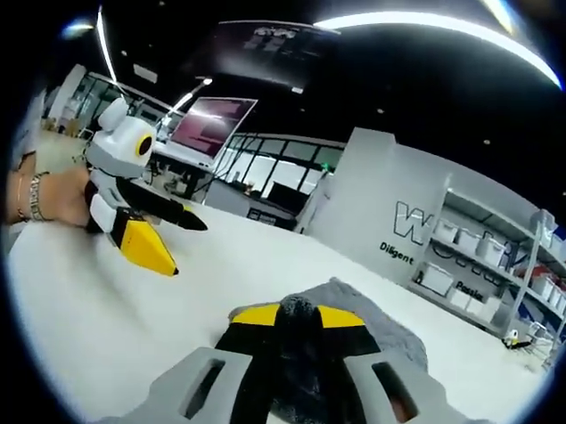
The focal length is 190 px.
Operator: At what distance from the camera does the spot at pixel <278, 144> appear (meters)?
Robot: 4.940 m
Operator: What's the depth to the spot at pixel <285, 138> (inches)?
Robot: 188.6 in
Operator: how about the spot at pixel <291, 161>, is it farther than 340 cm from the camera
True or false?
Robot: True
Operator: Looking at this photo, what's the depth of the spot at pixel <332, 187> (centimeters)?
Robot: 289.8 cm
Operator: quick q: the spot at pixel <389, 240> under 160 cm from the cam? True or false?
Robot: False
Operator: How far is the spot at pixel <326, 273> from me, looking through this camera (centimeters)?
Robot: 50.1 cm
